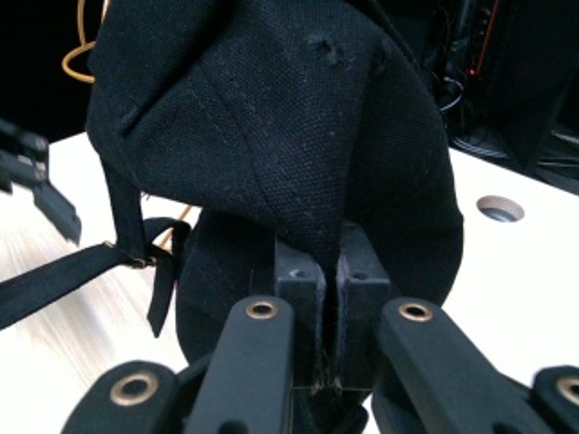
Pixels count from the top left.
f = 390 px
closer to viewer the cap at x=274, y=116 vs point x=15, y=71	The cap at x=274, y=116
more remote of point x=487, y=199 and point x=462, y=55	Point x=462, y=55
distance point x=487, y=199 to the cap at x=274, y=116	44.5cm
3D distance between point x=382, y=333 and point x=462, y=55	200.3cm
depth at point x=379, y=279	7.7cm
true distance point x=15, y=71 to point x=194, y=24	121.7cm
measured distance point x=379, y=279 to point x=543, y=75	166.7cm
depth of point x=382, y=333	7.1cm
